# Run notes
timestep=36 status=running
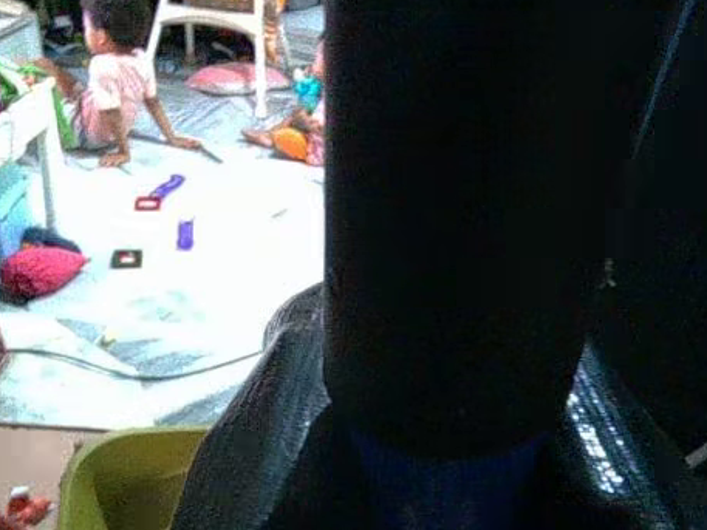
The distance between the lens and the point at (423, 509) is 6.2 cm.
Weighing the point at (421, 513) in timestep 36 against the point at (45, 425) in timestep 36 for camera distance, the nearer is the point at (421, 513) in timestep 36.
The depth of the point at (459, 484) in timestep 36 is 6.0 cm.
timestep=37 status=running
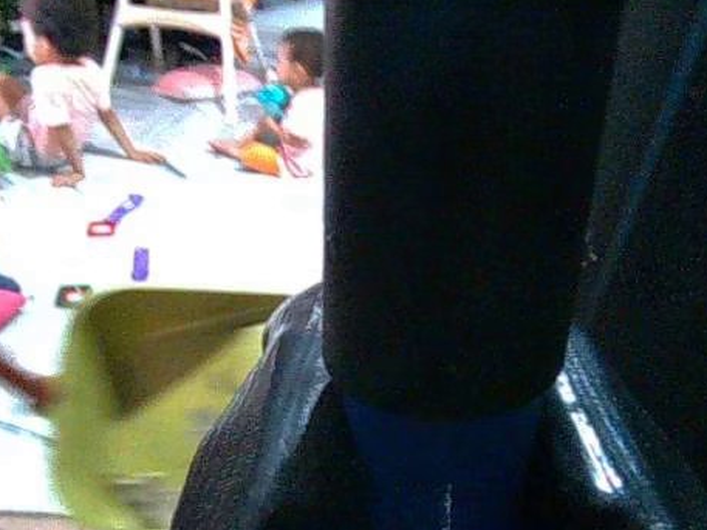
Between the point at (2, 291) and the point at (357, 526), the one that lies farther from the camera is the point at (2, 291).
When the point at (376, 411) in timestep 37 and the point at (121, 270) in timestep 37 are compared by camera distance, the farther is the point at (121, 270) in timestep 37.
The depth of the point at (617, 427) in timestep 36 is 6.0 cm.
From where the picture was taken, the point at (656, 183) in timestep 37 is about 68.3 cm away.
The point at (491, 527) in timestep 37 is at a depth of 6.4 cm.
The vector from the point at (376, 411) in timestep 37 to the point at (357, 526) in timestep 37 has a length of 1.3 cm.
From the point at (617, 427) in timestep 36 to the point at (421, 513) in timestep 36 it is 2.1 cm.
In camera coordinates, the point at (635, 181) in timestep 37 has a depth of 68.3 cm.
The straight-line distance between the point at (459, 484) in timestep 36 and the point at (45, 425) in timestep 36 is 116.0 cm.
